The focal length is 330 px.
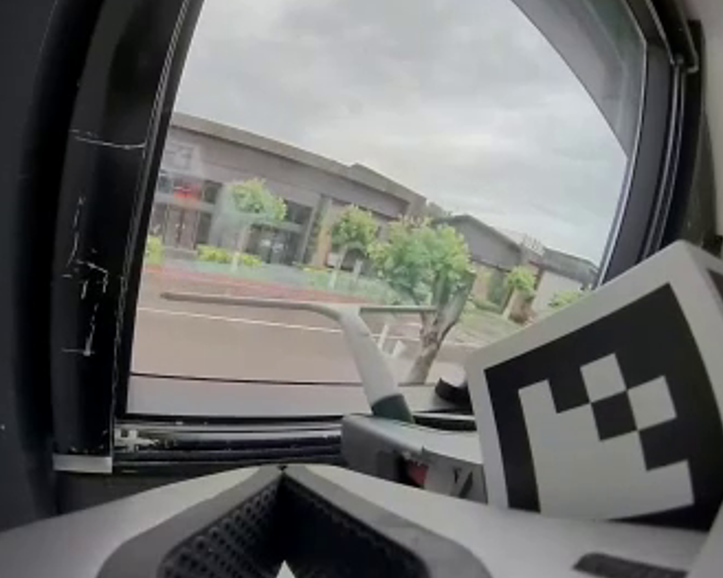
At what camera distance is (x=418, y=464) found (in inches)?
5.00

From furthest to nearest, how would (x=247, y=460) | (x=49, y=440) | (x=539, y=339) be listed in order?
(x=247, y=460)
(x=49, y=440)
(x=539, y=339)

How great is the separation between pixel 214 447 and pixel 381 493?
0.513ft

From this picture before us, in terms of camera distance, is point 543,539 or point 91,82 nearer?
point 543,539

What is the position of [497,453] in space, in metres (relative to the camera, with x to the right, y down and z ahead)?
(0.037, 0.042, 0.082)

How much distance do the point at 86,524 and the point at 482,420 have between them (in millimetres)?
104

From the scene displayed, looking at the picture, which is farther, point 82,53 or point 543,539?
point 82,53

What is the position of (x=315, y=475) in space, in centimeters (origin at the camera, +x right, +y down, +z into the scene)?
(-1.2, 5.7, 9.2)

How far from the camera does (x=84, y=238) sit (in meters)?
0.106

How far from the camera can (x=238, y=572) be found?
6.9cm

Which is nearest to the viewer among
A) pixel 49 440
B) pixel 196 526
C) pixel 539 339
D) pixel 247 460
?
pixel 196 526

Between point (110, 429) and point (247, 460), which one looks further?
point (247, 460)

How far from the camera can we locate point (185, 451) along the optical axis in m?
0.177

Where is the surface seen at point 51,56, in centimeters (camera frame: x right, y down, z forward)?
(-11.2, -9.5, 7.8)

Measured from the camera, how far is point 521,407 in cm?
8.2

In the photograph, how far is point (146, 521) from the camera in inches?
2.18

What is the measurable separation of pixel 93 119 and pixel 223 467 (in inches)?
8.48

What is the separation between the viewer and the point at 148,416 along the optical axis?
0.177 meters

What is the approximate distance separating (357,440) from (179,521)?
11.6 cm

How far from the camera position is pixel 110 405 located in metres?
0.131

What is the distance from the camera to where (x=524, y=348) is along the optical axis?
87mm

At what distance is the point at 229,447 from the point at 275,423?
0.140 ft

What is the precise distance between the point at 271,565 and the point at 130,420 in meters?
0.144
